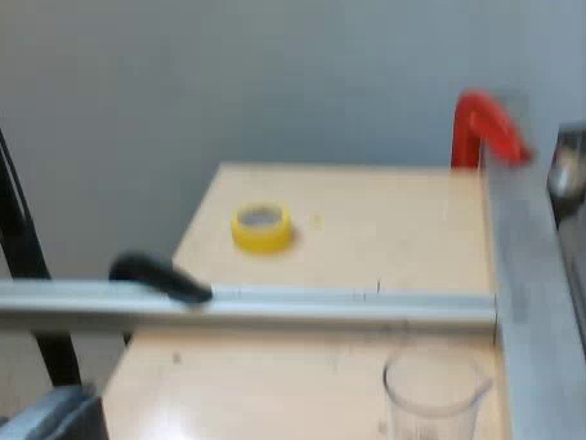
The depth of the surface at (x=455, y=78) is one hundred six centimetres.
From the look of it, the wooden table at pixel (x=338, y=241) is seventy-one centimetres from the camera.
The camera's distance to the yellow tape roll at pixel (x=262, y=226) comes out to seventy-two centimetres.
The surface at (x=174, y=63) sits one hundred fifteen centimetres from the camera.
As the crow flies, the aluminium rail at pixel (x=235, y=305) to the wooden table at pixel (x=338, y=241) is fourteen centimetres.
